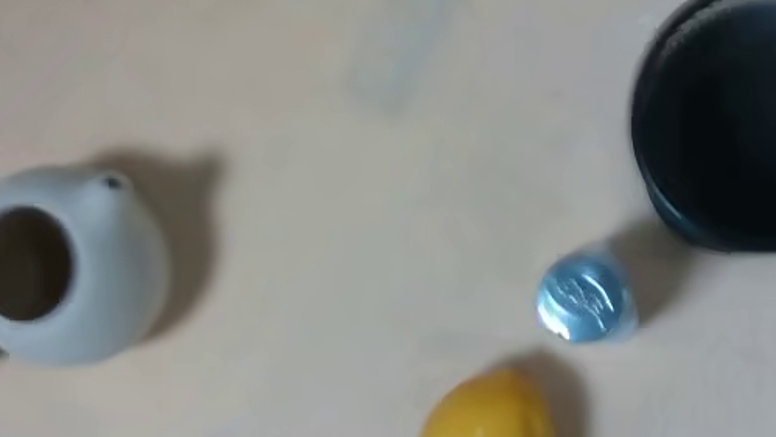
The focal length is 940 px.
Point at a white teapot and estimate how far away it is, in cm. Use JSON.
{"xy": [64, 260], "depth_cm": 40.7}
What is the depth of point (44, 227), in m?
0.404
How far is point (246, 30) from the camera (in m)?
0.441
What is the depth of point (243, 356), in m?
0.445
